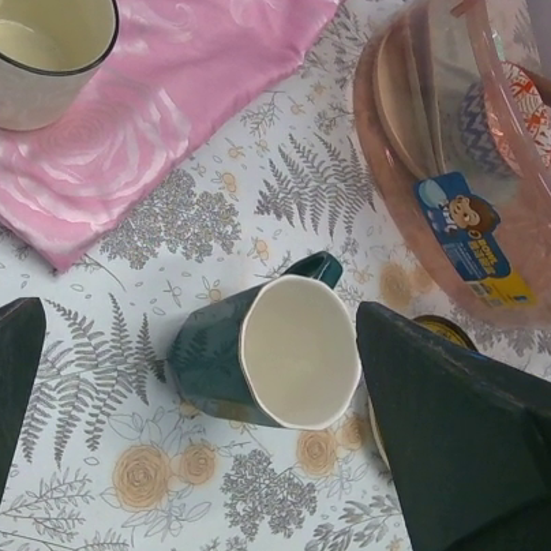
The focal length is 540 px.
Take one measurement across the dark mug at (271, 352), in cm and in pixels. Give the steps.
Real size ≈ 8.0 cm
Edge pixels: (242, 291), (309, 429)
Size in the image = √((309 - 242)² + (429 - 291)²) = 153 px
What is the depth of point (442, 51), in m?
0.499
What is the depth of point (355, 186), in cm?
50.1
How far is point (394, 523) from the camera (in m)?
0.436
